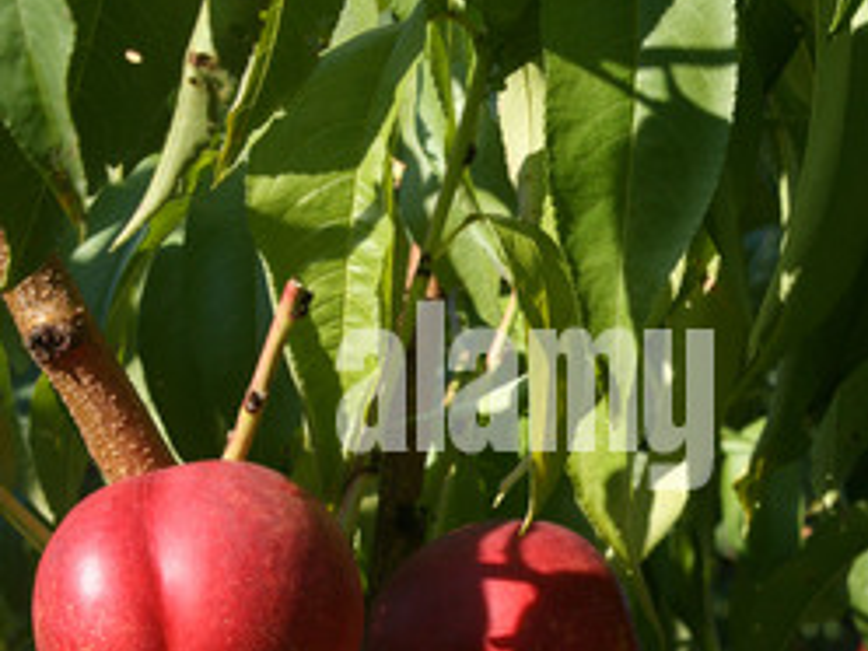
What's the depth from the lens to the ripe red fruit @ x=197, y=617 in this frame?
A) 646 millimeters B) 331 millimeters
A
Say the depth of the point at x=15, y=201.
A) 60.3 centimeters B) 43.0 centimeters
A
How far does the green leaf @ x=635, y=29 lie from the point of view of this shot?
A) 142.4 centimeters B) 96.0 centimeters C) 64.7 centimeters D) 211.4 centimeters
C
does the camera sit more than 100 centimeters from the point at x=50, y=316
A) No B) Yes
A
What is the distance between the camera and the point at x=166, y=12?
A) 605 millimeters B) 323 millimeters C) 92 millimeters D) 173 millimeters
A
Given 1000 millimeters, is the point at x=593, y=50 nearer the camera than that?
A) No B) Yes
B
